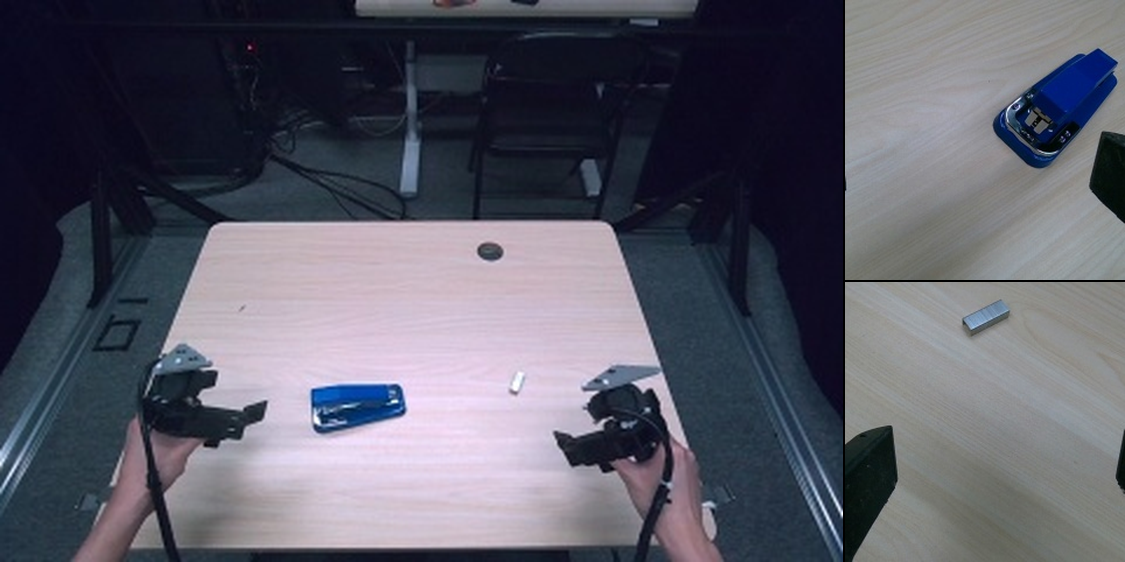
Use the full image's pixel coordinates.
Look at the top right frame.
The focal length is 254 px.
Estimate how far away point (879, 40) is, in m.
0.25
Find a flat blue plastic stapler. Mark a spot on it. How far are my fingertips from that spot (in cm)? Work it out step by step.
Where the fingertips would meet: pixel (972, 144), depth: about 11.2 cm
Flat blue plastic stapler: pixel (1055, 110), depth: about 16.3 cm
Ahead = object depth - fingertip depth = 16.3 - 11.2 = 5.1 cm
Right of the fingertips: about 5.8 cm
Down from the fingertips: about -2.1 cm
Total distance = sqrt(ahead^2 + right^2 + down^2) = sqrt(5.1^2 + 5.8^2 + (-2.1)^2) = 8.0 cm
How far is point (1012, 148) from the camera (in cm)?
21.0
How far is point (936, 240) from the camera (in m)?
0.17
